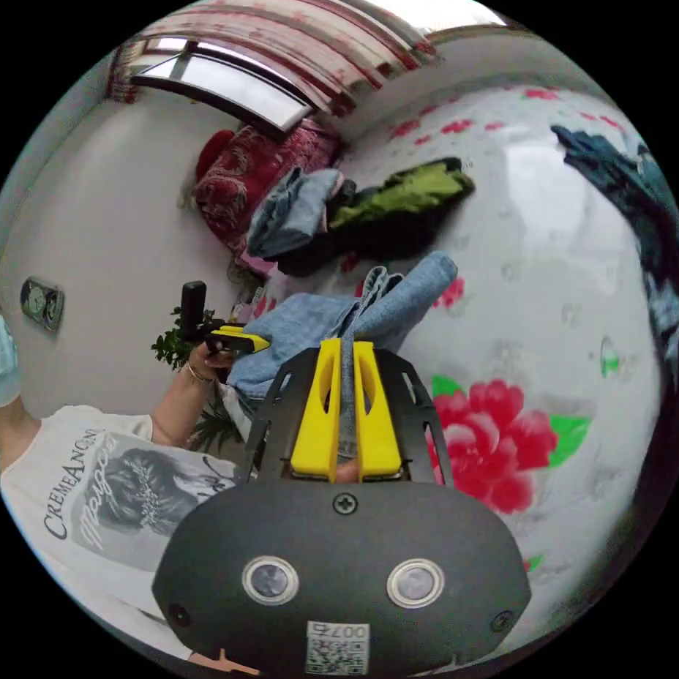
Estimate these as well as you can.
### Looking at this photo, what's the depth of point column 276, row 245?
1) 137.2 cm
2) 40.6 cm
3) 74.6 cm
3)

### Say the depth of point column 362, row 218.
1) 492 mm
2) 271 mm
1)

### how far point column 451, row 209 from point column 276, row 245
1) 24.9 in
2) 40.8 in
1)

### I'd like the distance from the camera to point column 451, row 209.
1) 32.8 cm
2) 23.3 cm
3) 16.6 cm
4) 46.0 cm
4)

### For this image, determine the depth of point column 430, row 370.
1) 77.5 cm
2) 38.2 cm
2)

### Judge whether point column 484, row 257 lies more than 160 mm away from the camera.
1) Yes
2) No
1)

